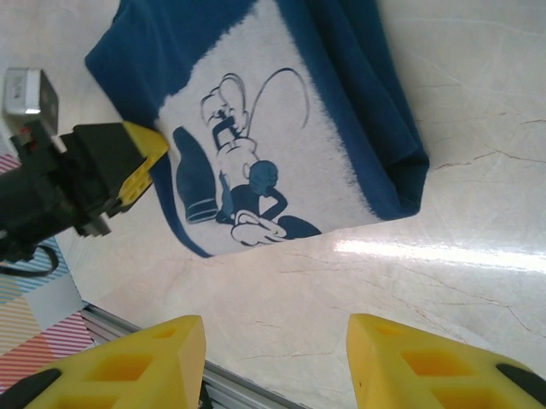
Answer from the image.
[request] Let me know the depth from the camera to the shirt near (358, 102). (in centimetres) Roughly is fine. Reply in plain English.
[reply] The camera is 18 centimetres from the shirt near (358, 102).
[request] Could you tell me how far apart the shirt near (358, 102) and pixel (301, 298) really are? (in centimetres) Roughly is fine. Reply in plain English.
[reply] Looks like 17 centimetres.
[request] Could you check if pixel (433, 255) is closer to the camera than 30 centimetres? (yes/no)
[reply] yes
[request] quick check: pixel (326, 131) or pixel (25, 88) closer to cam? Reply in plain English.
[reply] Pixel (326, 131) is closer.
